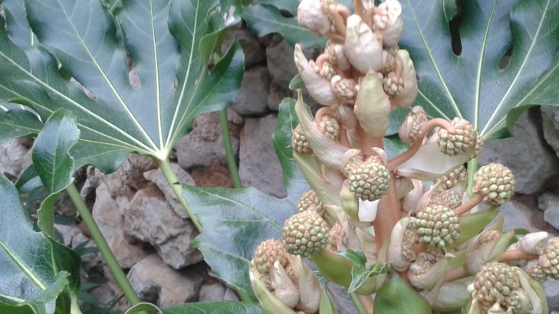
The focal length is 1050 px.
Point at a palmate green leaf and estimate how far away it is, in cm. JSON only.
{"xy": [246, 213], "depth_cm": 72.7}
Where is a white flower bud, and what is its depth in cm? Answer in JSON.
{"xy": [313, 79], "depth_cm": 57.4}
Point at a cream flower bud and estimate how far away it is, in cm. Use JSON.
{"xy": [373, 106], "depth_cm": 56.4}
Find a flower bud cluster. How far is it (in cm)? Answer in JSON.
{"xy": [397, 215], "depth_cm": 59.7}
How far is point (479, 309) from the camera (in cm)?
57.6
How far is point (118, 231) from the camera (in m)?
1.246
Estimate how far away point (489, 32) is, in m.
0.775
